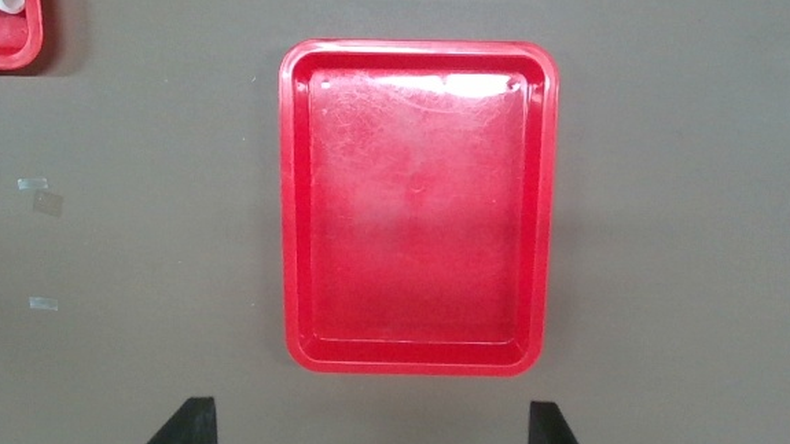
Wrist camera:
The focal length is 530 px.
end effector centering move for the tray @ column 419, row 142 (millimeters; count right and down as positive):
21, -93
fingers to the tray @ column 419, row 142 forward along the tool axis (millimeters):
384
